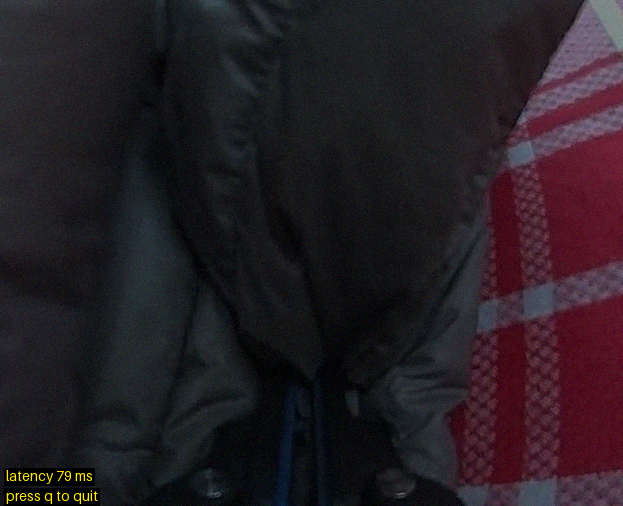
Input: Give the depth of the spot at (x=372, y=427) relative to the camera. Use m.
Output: 0.095
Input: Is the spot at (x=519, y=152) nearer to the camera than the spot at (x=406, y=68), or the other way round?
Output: spot at (x=406, y=68)
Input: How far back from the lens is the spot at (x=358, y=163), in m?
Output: 0.087
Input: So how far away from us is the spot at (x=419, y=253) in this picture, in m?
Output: 0.091
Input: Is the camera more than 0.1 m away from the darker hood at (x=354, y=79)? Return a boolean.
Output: false
